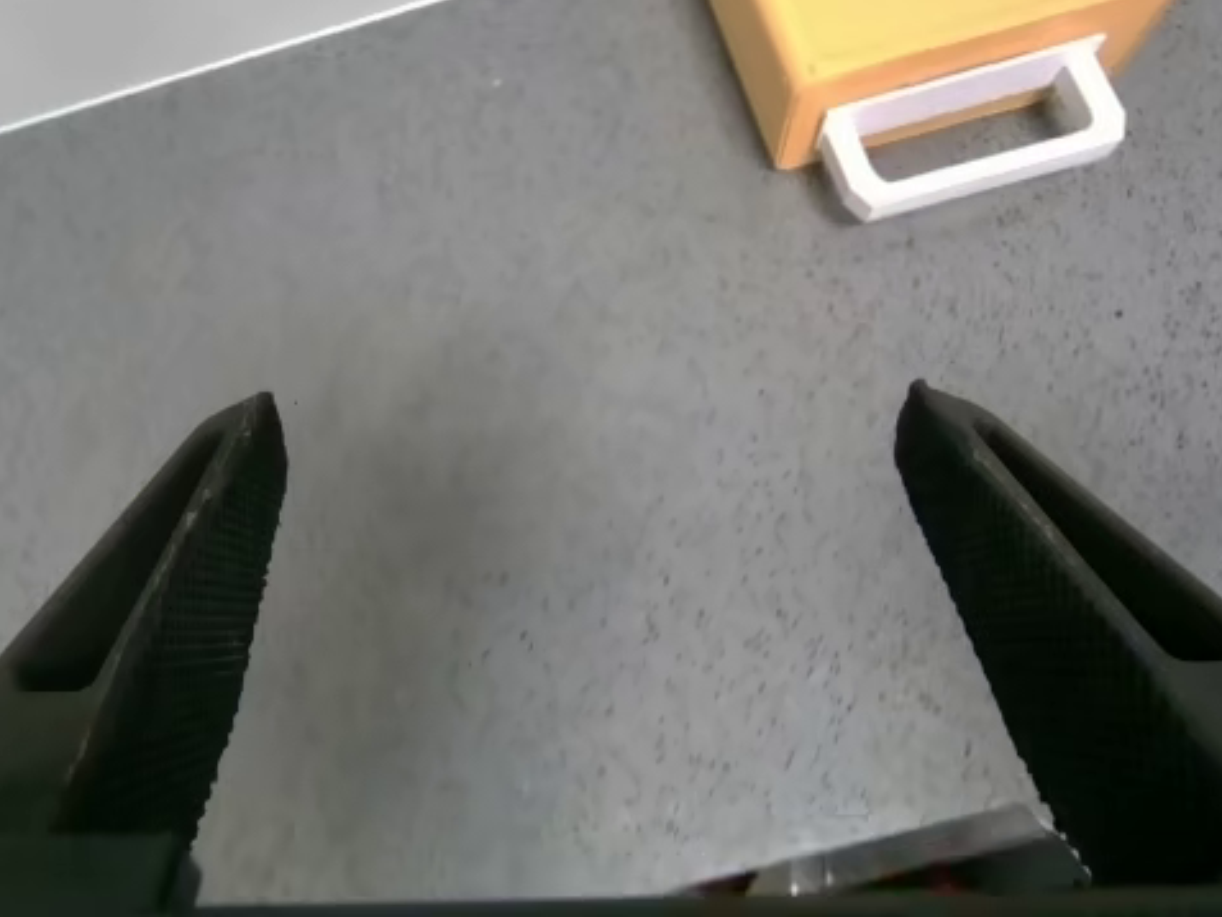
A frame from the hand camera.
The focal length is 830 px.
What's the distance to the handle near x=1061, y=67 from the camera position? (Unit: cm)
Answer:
44.0 centimetres
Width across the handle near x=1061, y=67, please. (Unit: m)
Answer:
0.063 metres
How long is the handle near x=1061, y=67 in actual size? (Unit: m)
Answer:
0.152 metres
